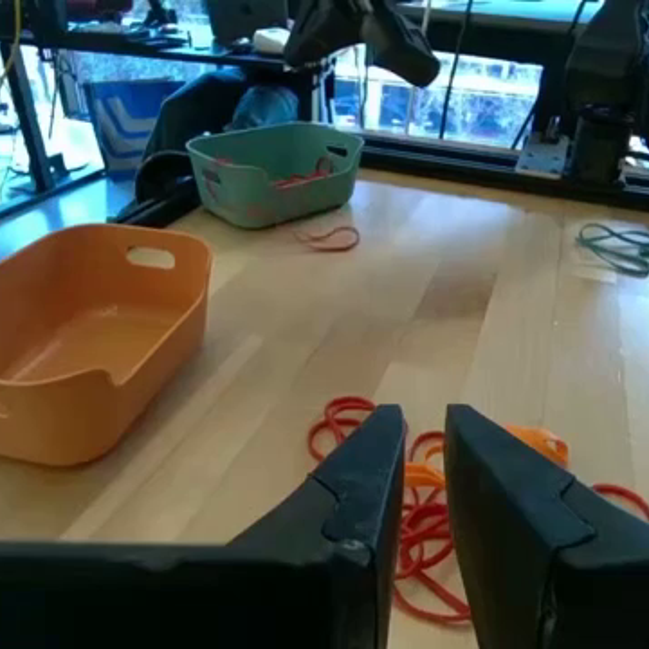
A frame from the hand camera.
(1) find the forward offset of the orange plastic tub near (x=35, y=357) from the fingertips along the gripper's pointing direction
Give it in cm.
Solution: 21
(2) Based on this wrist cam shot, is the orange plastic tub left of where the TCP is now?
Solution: Yes
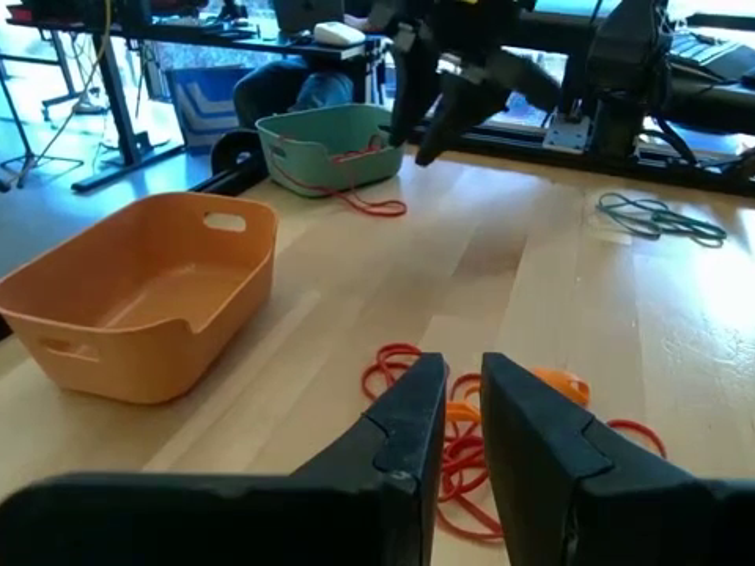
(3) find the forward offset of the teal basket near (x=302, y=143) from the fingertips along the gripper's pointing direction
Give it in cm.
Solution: 40
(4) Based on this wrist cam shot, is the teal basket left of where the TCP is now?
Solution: Yes
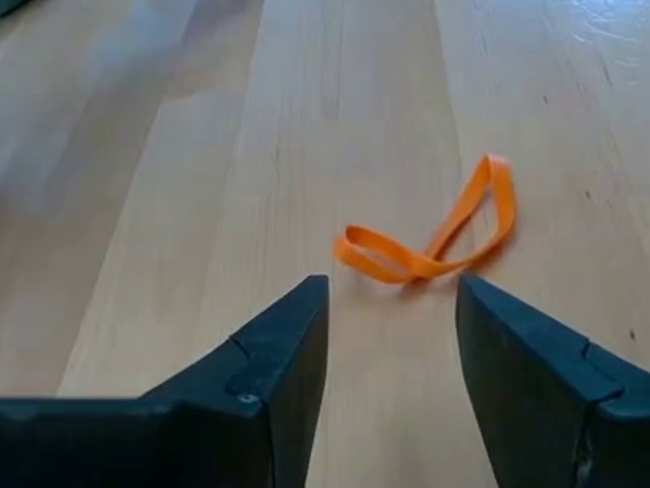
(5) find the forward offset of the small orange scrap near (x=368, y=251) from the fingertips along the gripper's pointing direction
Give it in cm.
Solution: 5
